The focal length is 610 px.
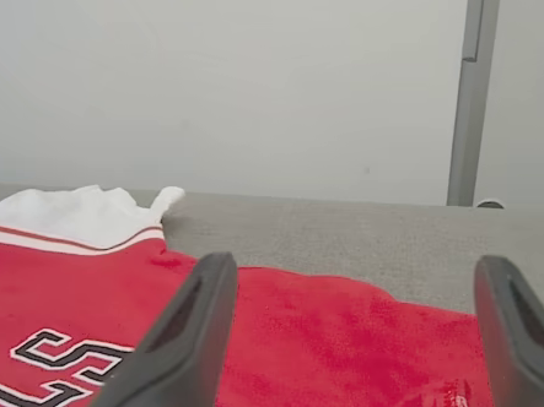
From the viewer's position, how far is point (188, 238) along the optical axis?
44.1 cm

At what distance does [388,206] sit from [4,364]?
0.984ft

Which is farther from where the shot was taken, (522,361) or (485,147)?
(485,147)

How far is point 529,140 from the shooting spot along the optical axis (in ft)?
2.405

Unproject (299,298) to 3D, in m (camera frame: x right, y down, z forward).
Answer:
(0.016, 0.054, 0.344)

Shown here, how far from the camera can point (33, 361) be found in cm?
32.7

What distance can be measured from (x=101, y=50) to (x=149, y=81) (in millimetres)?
64

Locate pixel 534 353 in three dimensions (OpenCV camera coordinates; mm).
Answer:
(36, 21, 79)

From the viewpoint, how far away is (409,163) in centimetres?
71.5

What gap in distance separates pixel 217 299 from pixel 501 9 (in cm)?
67.5

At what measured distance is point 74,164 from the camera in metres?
0.790

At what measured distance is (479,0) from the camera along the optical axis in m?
0.632

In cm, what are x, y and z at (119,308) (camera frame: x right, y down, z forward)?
(-8.5, 6.0, 35.9)

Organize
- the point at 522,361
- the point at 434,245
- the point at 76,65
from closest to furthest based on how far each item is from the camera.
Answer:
the point at 522,361
the point at 434,245
the point at 76,65

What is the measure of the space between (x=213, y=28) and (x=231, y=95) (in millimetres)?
79

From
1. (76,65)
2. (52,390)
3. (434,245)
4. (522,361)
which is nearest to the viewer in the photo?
(522,361)

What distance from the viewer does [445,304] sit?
0.360m

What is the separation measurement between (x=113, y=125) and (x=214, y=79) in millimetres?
143

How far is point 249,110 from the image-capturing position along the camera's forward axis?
0.718 metres

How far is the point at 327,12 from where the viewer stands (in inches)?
25.63

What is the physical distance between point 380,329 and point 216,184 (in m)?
0.486

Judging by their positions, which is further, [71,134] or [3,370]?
[71,134]

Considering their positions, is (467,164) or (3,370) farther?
(467,164)
